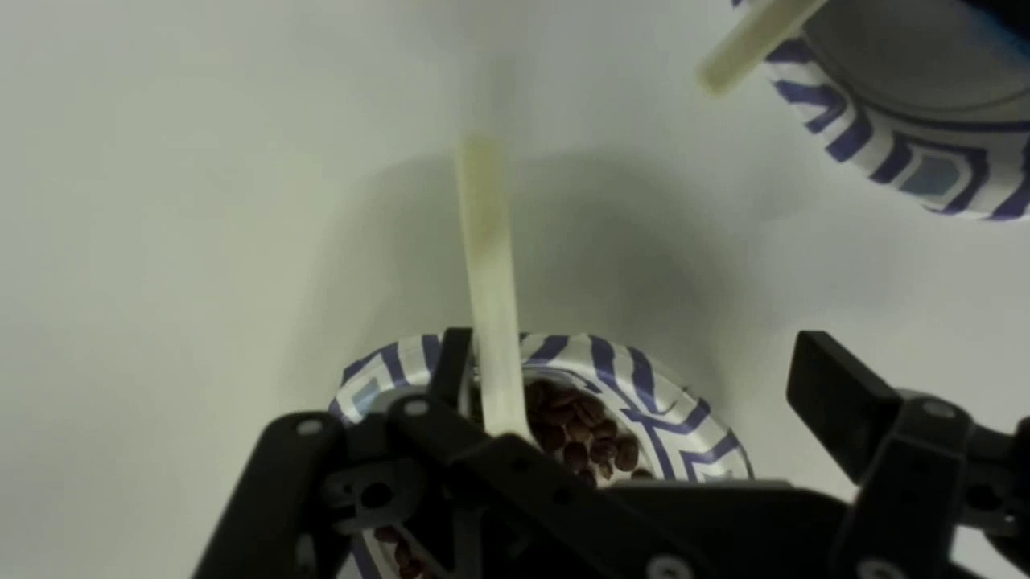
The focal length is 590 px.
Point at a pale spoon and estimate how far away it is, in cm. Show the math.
Position in the image: (492, 297)
Endpoints: (469, 292), (515, 287)
Size in pixels = sqrt((515 - 469)**2 + (292 - 287)**2) = 46 px
Real size ~ 1.2 cm
Distance from the camera = focal length * real size / size in pixels = 590 * 1.2 / 46 = 15.4 cm
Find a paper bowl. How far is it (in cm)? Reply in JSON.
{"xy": [580, 351], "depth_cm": 16.2}
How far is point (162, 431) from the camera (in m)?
0.21
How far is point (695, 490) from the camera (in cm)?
9.5
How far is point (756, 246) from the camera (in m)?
0.18
